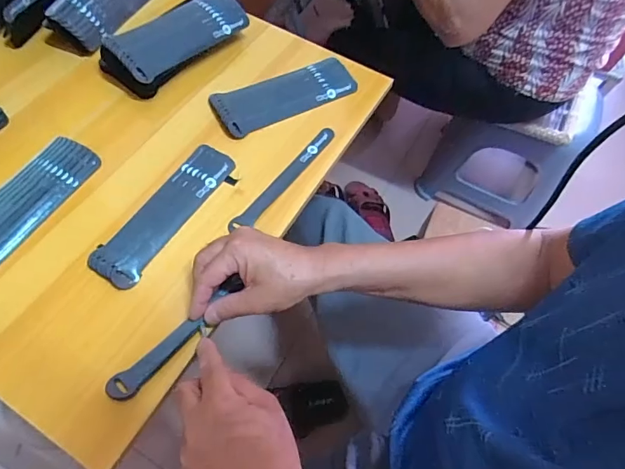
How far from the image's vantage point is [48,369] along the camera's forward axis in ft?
1.239

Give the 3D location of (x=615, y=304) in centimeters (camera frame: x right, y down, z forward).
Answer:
(19.5, 4.5, 28.8)

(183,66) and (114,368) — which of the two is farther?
(183,66)

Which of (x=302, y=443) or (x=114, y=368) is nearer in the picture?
(x=114, y=368)

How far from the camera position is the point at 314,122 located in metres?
0.572

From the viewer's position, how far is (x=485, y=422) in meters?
0.321

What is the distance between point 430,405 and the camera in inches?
16.34

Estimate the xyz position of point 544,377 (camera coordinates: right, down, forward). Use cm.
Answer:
(16.4, 10.2, 31.5)

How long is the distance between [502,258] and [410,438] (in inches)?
7.51

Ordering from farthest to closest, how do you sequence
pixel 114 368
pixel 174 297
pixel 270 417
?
pixel 174 297 → pixel 114 368 → pixel 270 417

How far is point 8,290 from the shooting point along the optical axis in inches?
16.37

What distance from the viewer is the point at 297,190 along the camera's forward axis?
1.679 ft

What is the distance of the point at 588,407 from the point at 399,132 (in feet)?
3.623

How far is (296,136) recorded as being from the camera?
0.561 meters

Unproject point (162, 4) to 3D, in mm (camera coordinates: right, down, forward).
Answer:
(-243, -372, 672)

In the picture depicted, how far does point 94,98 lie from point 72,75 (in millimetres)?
67

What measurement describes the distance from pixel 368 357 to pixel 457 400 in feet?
0.618

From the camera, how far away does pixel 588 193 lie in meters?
1.619

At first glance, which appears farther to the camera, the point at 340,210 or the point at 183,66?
the point at 340,210

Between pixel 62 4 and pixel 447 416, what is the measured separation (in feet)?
2.197

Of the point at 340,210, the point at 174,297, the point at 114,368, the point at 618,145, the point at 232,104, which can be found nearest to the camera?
the point at 114,368

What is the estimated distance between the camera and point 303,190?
0.513 meters

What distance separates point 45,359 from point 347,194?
2.704 feet
